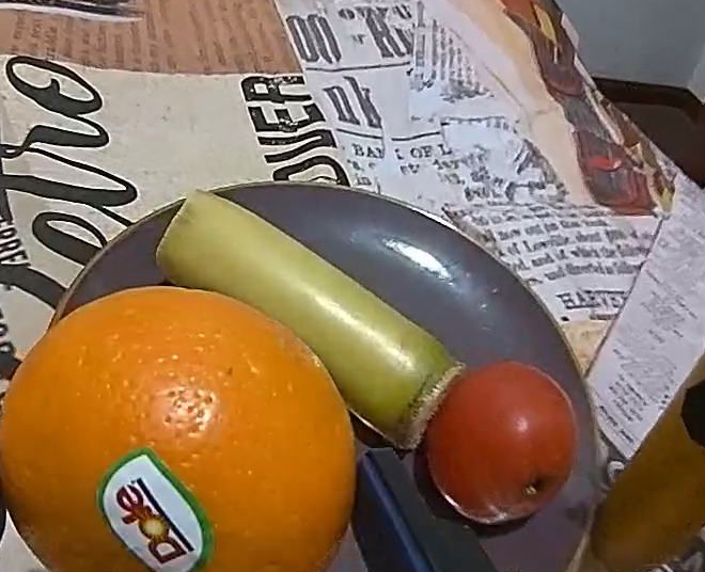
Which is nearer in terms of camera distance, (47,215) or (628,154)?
(47,215)

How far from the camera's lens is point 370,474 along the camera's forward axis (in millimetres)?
109

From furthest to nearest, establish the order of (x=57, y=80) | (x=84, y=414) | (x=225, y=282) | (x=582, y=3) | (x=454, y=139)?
(x=582, y=3)
(x=454, y=139)
(x=57, y=80)
(x=225, y=282)
(x=84, y=414)

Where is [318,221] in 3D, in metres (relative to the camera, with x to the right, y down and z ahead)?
(-0.013, -0.026, 0.264)

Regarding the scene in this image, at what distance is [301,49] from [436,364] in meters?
0.288

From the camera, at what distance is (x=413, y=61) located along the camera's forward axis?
43.3 cm

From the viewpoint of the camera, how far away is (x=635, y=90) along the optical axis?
195.6cm

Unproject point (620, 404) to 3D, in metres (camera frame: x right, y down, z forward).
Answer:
(0.120, 0.050, 0.270)

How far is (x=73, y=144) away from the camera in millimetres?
309

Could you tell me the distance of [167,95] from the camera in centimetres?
36.1

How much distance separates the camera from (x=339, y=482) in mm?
105

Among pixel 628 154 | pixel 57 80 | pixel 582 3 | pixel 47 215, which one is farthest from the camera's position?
pixel 582 3

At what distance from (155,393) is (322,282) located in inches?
4.99

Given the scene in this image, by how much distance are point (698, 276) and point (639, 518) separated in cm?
20.8

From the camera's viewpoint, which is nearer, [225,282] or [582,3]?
[225,282]

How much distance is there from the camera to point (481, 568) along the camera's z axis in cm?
8.7

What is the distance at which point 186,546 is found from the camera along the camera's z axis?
0.293ft

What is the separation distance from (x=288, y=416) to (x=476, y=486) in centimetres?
10.8

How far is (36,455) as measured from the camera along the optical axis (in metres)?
0.090

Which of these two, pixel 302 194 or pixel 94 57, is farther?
pixel 94 57

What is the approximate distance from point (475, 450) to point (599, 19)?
72.95 inches

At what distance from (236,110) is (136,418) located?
0.306 metres

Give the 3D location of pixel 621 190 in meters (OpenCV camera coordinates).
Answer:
(0.174, -0.059, 0.393)
